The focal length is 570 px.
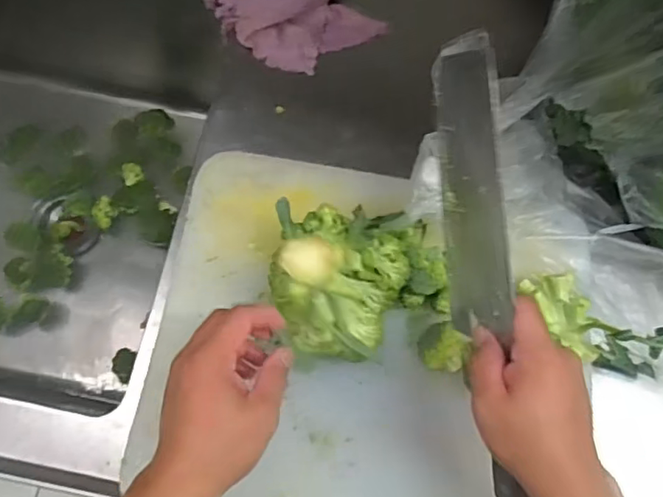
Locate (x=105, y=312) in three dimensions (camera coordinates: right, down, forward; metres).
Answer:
(-0.346, 0.097, 0.850)

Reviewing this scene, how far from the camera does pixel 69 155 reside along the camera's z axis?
2.886ft

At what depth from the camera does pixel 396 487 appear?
0.477m

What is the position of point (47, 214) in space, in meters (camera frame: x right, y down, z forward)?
(-0.447, -0.054, 0.866)

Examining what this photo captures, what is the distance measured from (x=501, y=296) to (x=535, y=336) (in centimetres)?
3.5

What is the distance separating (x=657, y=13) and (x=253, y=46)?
1.259 ft

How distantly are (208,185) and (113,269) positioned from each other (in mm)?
398

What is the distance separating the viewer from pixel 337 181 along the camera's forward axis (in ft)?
1.876

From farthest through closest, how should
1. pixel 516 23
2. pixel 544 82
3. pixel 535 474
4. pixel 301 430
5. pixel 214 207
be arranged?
1. pixel 516 23
2. pixel 214 207
3. pixel 301 430
4. pixel 544 82
5. pixel 535 474

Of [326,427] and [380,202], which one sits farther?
[380,202]

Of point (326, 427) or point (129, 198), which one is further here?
point (129, 198)

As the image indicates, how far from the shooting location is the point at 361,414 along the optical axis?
49.6cm

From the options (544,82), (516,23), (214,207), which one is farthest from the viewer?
(516,23)

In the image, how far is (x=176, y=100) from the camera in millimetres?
998

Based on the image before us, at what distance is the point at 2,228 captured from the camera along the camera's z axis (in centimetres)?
84.0

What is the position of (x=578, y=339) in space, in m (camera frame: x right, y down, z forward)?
(0.206, 0.076, 0.486)

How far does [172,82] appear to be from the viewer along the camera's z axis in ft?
3.246

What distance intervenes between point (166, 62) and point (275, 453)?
0.751m

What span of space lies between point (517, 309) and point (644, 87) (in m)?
0.216

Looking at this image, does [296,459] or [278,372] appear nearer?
[278,372]

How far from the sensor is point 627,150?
505 mm

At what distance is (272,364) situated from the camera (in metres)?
0.400

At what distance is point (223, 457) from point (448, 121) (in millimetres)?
268
